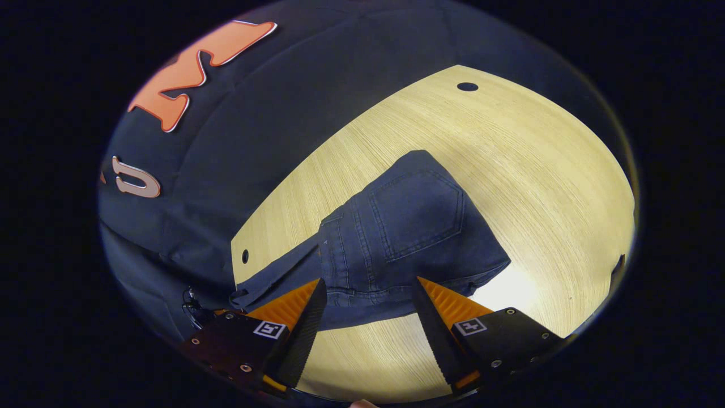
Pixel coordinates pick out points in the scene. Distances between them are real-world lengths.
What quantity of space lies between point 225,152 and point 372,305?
1.590 ft

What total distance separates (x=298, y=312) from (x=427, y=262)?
5.58 inches

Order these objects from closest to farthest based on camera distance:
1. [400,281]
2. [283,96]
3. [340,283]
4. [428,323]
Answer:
[428,323], [400,281], [340,283], [283,96]

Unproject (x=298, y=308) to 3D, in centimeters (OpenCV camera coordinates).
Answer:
(-4.3, 7.4, 9.5)

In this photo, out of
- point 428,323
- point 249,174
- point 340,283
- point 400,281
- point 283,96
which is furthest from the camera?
point 249,174

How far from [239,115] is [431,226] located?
43.7 centimetres

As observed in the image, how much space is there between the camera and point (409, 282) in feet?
0.603

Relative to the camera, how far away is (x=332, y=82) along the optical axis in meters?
0.305

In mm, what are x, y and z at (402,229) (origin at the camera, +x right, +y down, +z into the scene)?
(46, 28, 208)

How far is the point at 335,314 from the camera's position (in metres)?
0.243

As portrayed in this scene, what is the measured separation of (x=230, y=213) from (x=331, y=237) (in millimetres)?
481

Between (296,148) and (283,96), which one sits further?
(296,148)

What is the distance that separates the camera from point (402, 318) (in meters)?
0.208

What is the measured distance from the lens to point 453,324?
0.068 metres

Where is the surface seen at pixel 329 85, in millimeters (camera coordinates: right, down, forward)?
(-77, -313, 310)

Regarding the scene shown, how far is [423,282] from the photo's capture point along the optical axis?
0.136 m

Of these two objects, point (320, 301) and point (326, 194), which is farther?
point (326, 194)

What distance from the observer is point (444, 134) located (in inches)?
10.77

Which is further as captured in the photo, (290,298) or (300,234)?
(300,234)

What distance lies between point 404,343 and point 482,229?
21.1 cm

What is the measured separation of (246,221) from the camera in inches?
22.26

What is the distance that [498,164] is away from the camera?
0.207 m

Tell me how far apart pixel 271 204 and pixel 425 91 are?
558 millimetres
